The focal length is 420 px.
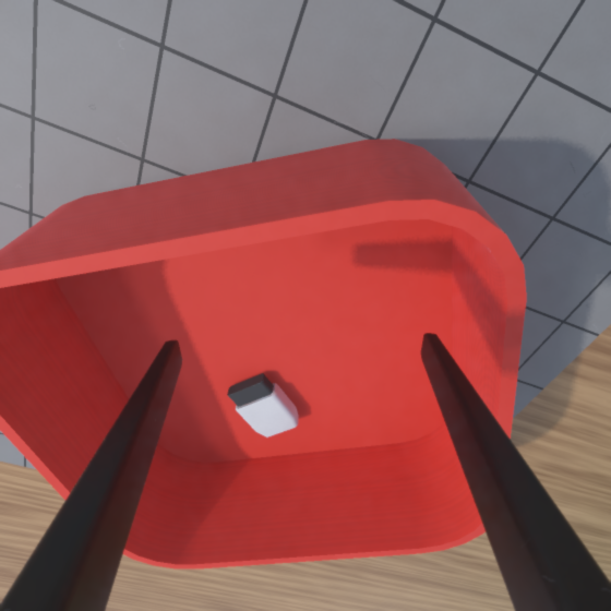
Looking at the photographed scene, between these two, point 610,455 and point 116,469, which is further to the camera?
point 610,455

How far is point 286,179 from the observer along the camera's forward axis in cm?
12.4

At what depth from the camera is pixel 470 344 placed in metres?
0.155

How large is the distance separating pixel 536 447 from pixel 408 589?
0.190 metres

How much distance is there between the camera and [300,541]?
19.6 cm

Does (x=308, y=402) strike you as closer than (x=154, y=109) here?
No

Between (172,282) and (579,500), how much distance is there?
0.913ft

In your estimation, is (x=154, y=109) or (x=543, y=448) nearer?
(x=154, y=109)

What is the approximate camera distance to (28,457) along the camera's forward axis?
0.153 metres

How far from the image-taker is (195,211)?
116 millimetres

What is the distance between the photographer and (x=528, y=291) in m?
0.176

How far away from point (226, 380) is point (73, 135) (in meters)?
0.121

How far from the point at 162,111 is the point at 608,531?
364 millimetres

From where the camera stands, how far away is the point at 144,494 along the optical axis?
0.213 meters

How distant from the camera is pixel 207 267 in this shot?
17.0 centimetres

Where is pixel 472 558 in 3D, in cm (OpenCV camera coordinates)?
(12.4, 18.6, 30.8)

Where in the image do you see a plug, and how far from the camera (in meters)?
(263, 405), 0.201 meters

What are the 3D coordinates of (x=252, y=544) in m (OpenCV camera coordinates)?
(-0.025, 0.115, 0.200)

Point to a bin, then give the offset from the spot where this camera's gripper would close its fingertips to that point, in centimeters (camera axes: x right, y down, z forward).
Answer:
(279, 326), offset (-1.0, -0.2, 7.0)
